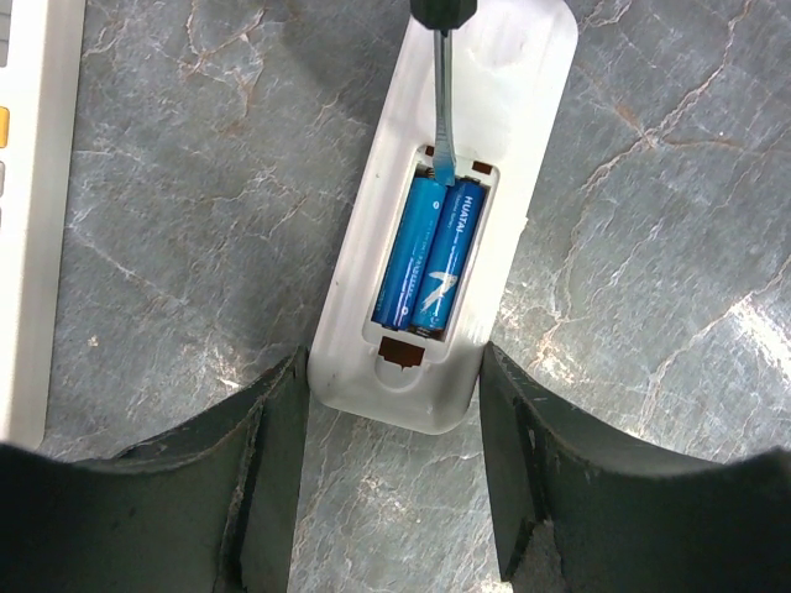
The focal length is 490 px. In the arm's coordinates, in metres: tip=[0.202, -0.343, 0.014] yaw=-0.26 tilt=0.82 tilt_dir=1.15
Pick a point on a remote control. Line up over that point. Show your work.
Remote control: at (525, 148)
Where the gripper would land: (395, 360)
Error right in the picture ≈ 0.036 m
Error up in the picture ≈ 0.061 m
Picture right, in the arm's axes = (cos(yaw), sin(yaw)) = (cos(-0.26), sin(-0.26)) = (0.966, -0.257)
Picture up, in the arm's axes = (-sin(yaw), cos(yaw)) = (0.257, 0.966)
Move = error right × picture right + error up × picture up = 0.036 × (0.966, -0.257) + 0.061 × (0.257, 0.966) = (0.050, 0.050) m
New position = tip + move = (0.202, -0.343) + (0.050, 0.050) = (0.252, -0.293) m
Length of the move = √(0.050² + 0.050²) = 0.071 m
Lined up already (within 0.02 m)? 0.071 ≥ 0.02, so no
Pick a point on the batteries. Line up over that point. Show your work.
Batteries: at (422, 253)
Where the gripper would land: (395, 360)
Error right in the picture ≈ 0.006 m
Error up in the picture ≈ 0.032 m
Picture right, in the arm's axes = (cos(yaw), sin(yaw)) = (cos(-0.26), sin(-0.26)) = (0.966, -0.257)
Picture up, in the arm's axes = (-sin(yaw), cos(yaw)) = (0.257, 0.966)
Move = error right × picture right + error up × picture up = 0.006 × (0.966, -0.257) + 0.032 × (0.257, 0.966) = (0.014, 0.029) m
New position = tip + move = (0.202, -0.343) + (0.014, 0.029) = (0.216, -0.314) m
Length of the move = √(0.014² + 0.029²) = 0.032 m
Lined up already (within 0.02 m)? 0.032 ≥ 0.02, so no
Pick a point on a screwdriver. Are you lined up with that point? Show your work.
Screwdriver: at (441, 99)
Where the gripper would land: (395, 360)
Error right in the picture ≈ 0.008 m
Error up in the picture ≈ 0.069 m
Picture right, in the arm's axes = (cos(yaw), sin(yaw)) = (cos(-0.26), sin(-0.26)) = (0.966, -0.257)
Picture up, in the arm's axes = (-sin(yaw), cos(yaw)) = (0.257, 0.966)
Move = error right × picture right + error up × picture up = 0.008 × (0.966, -0.257) + 0.069 × (0.257, 0.966) = (0.025, 0.065) m
New position = tip + move = (0.202, -0.343) + (0.025, 0.065) = (0.227, -0.278) m
Length of the move = √(0.025² + 0.065²) = 0.070 m
Lined up (within 0.02 m)? 0.070 ≥ 0.02, so no
